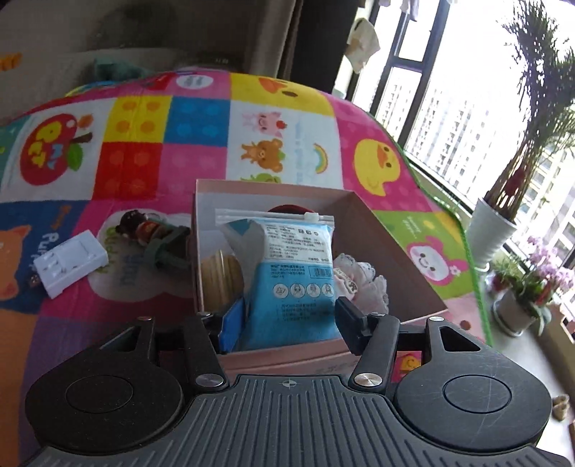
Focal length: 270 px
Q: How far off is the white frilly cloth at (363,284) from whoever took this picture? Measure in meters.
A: Around 0.216 meters.
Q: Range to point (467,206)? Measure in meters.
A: About 1.785 meters.
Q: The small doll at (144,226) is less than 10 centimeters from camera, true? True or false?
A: false
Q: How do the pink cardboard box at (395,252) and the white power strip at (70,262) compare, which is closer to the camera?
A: The white power strip is the nearer one.
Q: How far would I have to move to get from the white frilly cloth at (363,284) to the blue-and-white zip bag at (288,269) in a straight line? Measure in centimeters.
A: About 8.4 centimeters.
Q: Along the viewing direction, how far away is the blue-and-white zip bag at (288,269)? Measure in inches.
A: Approximately 6.5 inches.
